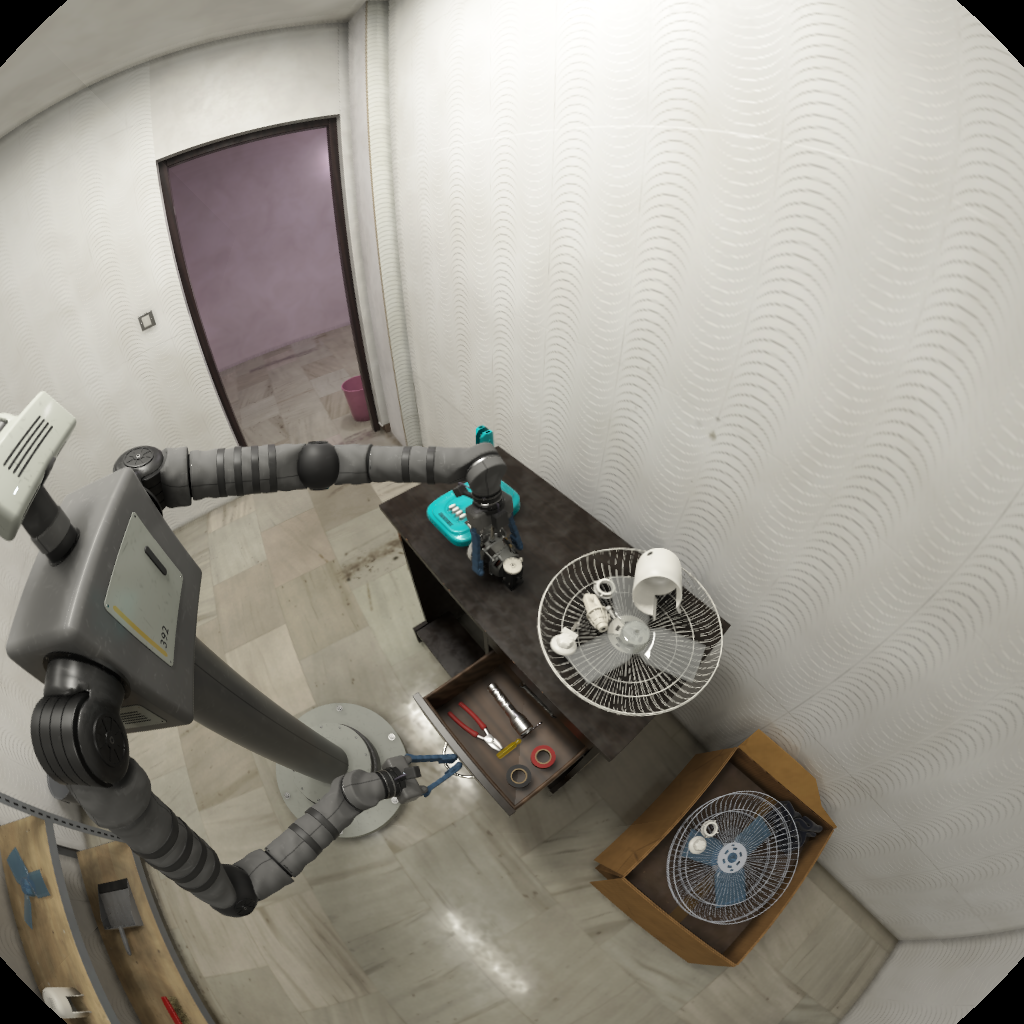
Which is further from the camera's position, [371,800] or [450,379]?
[450,379]

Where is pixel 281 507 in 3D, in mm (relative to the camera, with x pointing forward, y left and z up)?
(2209, 1397, 27)

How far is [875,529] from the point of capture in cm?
55.5

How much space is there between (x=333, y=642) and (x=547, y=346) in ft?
4.823

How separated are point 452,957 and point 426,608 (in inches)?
52.85

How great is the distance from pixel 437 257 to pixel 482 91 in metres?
0.750

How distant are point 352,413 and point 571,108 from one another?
8.392 ft

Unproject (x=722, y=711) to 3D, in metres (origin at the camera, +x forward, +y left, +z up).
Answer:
(1.137, -0.709, -0.672)

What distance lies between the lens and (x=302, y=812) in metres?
1.054

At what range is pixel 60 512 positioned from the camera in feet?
0.958

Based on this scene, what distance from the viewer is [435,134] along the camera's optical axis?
3.463 ft

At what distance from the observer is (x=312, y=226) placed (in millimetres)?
3443

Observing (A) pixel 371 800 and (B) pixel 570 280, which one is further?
(B) pixel 570 280

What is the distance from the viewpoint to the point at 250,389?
3379mm

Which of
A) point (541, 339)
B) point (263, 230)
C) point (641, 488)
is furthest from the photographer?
point (263, 230)

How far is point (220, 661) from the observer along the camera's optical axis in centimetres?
62.7

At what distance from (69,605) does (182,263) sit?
2094 millimetres

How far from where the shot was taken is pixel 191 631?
512mm

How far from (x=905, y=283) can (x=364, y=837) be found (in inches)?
78.83

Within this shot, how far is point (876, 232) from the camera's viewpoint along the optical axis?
34.0cm

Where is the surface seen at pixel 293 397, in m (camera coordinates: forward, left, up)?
(3.185, 1.944, 1.019)

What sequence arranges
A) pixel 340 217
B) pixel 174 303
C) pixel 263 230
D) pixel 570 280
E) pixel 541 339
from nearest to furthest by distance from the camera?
pixel 570 280 < pixel 541 339 < pixel 174 303 < pixel 340 217 < pixel 263 230

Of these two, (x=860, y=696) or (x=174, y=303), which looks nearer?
(x=860, y=696)
